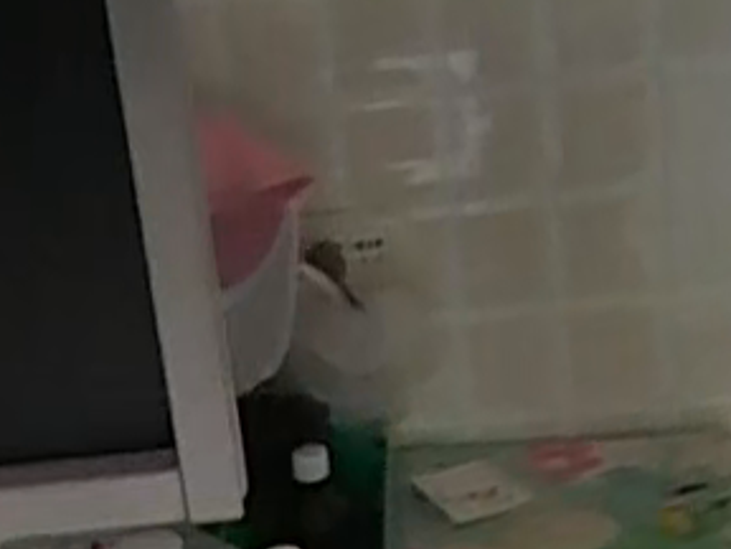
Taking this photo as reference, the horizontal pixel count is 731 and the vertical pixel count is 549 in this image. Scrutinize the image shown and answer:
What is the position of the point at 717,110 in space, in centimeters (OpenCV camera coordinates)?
(28.8, -13.4, 121.9)

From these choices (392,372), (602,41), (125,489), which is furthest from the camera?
(602,41)

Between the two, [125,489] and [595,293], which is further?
[595,293]

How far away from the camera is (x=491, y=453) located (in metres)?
1.312

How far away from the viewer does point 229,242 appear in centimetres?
108.2

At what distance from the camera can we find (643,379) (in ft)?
4.335

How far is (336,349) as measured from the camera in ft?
3.721

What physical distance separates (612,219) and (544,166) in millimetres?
118

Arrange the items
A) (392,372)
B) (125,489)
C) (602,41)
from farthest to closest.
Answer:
1. (602,41)
2. (392,372)
3. (125,489)

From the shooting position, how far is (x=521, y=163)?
4.344 feet

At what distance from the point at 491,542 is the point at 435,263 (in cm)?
23.6

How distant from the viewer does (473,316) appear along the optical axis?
1.238 m

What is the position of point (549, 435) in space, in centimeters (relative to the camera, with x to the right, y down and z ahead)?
(16.5, 14.5, 132.6)

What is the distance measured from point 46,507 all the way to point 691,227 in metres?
0.969

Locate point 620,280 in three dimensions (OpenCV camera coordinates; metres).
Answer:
(0.219, 0.006, 1.272)

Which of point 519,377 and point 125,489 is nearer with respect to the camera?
point 125,489

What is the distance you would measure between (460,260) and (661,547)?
28.5 cm

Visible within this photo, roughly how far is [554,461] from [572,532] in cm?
11.3

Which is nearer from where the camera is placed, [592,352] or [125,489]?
[125,489]

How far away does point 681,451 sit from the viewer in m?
1.316

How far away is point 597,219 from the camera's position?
4.163ft

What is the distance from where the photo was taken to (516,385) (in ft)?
4.215

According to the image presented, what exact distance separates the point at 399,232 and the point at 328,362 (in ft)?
0.587
